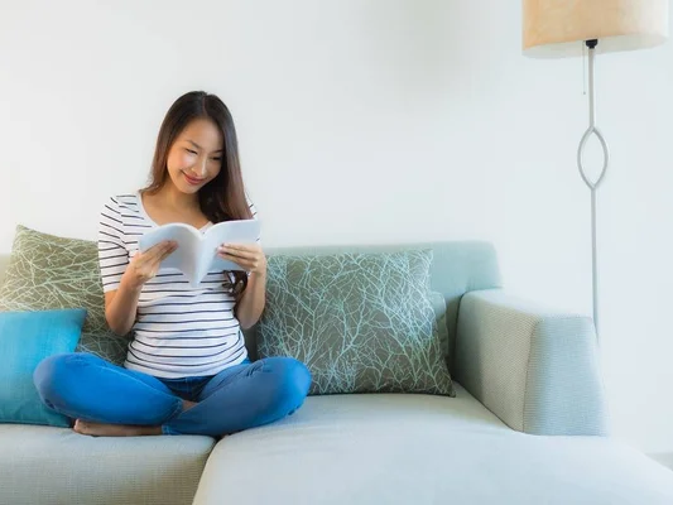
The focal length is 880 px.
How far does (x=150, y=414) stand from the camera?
1.99m

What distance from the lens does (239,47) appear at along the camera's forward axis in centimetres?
273

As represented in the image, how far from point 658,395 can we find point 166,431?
5.75 feet

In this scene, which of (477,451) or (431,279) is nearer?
(477,451)

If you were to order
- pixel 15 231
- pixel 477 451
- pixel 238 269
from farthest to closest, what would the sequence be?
pixel 15 231
pixel 238 269
pixel 477 451

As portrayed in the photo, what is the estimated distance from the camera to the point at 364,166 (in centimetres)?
281

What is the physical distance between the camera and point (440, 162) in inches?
112

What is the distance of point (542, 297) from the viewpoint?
2913mm

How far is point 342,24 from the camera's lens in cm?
277

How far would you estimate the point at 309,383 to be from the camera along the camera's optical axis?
2115 mm

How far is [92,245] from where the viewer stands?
7.93ft

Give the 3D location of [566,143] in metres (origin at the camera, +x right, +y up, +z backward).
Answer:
(0.75, 0.36, -2.89)

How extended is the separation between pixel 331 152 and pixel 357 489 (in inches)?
57.4

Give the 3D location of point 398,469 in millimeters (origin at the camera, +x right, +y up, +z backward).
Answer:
(115, -401, -1629)

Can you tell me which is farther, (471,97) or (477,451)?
(471,97)

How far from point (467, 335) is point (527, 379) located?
1.45 feet

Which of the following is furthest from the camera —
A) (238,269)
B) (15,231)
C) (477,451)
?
(15,231)

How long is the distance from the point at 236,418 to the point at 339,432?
236 millimetres

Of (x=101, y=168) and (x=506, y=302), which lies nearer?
(x=506, y=302)

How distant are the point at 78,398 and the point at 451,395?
0.94m

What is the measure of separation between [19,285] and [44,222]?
16.8 inches

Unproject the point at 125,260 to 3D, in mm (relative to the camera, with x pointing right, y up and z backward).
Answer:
(-532, -21, -2214)

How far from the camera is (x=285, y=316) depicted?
92.5 inches
